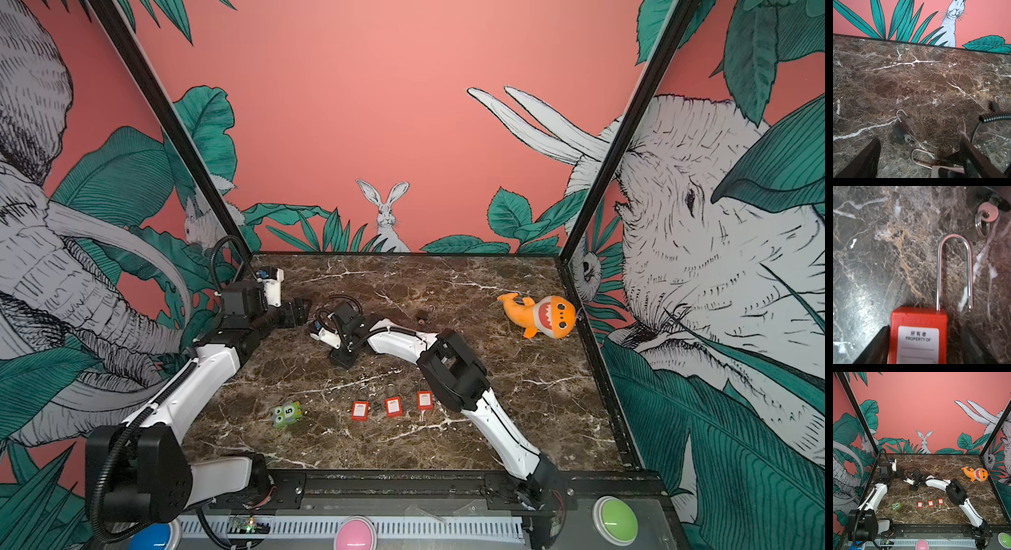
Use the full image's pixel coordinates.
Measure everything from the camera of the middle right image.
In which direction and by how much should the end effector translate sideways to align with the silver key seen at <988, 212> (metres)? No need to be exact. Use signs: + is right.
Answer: +0.06
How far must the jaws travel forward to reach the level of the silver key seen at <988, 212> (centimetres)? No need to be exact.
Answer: 5
